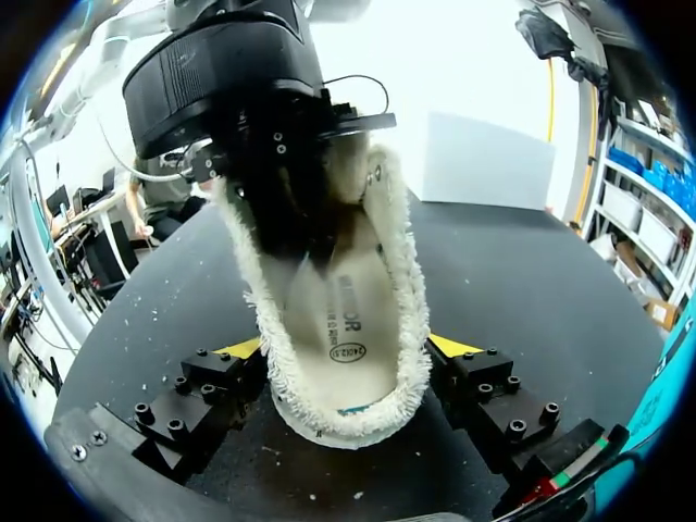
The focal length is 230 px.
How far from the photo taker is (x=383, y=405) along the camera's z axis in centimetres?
7.7

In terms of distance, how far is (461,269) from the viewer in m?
0.191

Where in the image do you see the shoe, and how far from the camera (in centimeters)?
(338, 418), 7.4 centimeters

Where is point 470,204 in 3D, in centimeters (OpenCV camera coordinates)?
(19.8, -8.8, 33.2)

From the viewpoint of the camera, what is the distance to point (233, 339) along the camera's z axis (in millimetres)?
131

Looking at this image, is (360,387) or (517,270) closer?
(360,387)

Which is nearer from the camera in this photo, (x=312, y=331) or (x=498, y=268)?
(x=312, y=331)

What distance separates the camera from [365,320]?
0.115 m

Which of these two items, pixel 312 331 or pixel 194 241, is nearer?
pixel 312 331

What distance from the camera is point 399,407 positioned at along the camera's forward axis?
2.97 inches

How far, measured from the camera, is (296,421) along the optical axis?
75 mm

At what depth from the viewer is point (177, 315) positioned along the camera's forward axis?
0.470ft

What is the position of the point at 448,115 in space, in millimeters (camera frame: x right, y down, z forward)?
(141, -203, 258)

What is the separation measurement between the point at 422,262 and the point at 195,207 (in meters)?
1.379

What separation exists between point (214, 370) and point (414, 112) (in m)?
0.387

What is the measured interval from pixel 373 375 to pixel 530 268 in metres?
0.207

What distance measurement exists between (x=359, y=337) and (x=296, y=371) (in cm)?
3.8

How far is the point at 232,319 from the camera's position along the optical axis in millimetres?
146
